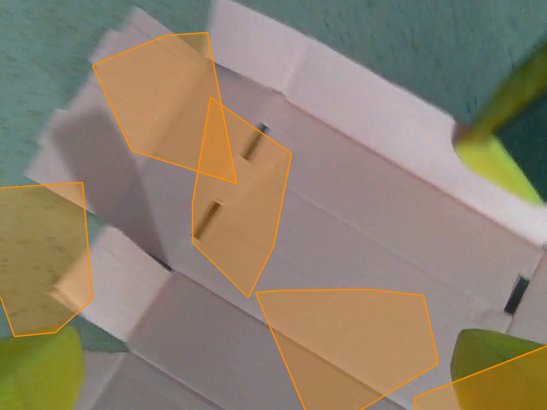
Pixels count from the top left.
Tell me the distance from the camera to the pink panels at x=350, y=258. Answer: Measured from the camera, the pink panels at x=350, y=258 are 21.0 cm away.
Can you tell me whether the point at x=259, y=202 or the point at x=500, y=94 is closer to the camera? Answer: Between the point at x=259, y=202 and the point at x=500, y=94, the one more in the foreground is the point at x=500, y=94.
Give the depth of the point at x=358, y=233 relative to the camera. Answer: Looking through the camera, the point at x=358, y=233 is about 21.3 cm away.
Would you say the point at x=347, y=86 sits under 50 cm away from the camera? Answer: Yes.
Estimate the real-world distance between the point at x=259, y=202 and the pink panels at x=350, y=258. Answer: The point at x=259, y=202 and the pink panels at x=350, y=258 sit about 5.1 cm from each other.
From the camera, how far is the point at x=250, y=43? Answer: From where the picture was taken, the point at x=250, y=43 is about 20.0 cm away.
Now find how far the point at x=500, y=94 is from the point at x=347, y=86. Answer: A string stretched from the point at x=347, y=86 to the point at x=500, y=94 would measure 6.2 cm.
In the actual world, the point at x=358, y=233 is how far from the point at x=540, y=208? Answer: The Euclidean distance from the point at x=358, y=233 to the point at x=540, y=208 measures 8.2 cm.
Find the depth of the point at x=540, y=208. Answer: The picture puts the point at x=540, y=208 at a depth of 20.0 cm.
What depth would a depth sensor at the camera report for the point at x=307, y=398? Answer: The range from the camera to the point at x=307, y=398 is 19.9 cm.
